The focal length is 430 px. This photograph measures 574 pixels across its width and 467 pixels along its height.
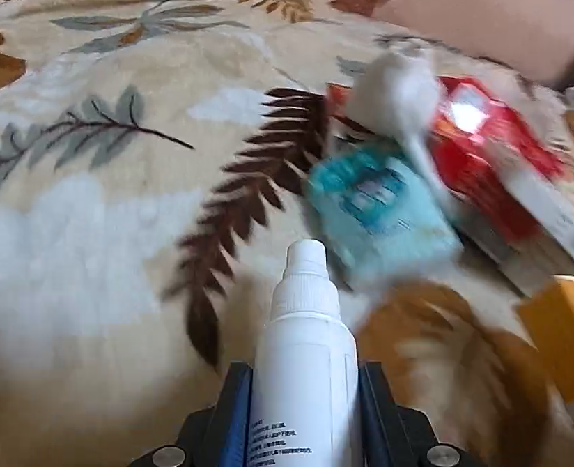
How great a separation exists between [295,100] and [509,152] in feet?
0.534

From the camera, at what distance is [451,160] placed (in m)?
0.198

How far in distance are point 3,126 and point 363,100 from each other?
210mm

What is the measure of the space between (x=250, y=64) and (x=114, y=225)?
0.599ft

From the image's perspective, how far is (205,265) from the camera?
18.5 cm

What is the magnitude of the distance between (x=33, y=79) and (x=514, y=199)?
30.7 cm

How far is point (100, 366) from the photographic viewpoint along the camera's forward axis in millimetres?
140

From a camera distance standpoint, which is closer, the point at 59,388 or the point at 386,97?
the point at 59,388

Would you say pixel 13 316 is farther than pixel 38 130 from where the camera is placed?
No

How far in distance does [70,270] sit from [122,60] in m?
0.151

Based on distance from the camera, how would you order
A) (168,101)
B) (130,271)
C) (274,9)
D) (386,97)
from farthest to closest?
(274,9) > (168,101) > (386,97) > (130,271)

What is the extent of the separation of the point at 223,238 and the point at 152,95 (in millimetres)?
105

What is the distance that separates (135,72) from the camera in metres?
0.239

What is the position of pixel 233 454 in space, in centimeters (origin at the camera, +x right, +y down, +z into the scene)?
(-1.2, 4.7, 8.3)

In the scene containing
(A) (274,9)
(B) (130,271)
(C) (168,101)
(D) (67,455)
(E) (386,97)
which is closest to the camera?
(D) (67,455)

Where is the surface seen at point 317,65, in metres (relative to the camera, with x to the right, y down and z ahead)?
(0.026, -0.149, 0.359)

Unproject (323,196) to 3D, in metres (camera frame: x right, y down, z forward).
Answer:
(0.018, -0.018, 0.215)

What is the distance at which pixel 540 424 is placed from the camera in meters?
0.167

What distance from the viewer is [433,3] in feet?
1.814

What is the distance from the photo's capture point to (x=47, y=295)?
0.151m

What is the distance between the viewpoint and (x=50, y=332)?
141 millimetres

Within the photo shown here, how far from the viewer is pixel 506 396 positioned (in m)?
0.175
